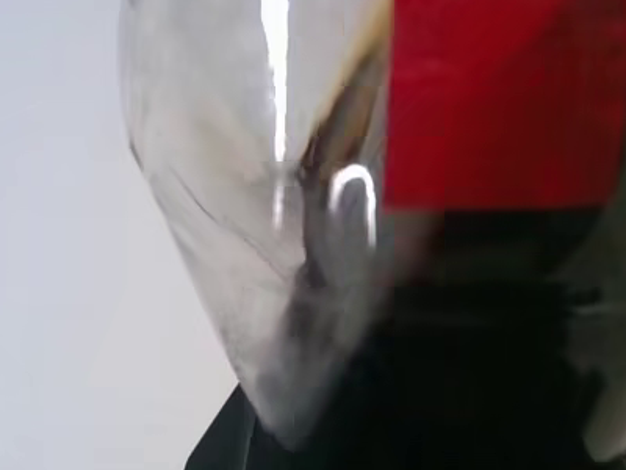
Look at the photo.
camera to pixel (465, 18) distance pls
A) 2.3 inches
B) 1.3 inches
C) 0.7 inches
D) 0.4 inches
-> A) 2.3 inches
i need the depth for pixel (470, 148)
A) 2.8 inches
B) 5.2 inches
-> A) 2.8 inches
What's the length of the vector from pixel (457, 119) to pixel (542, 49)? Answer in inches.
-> 0.4 inches
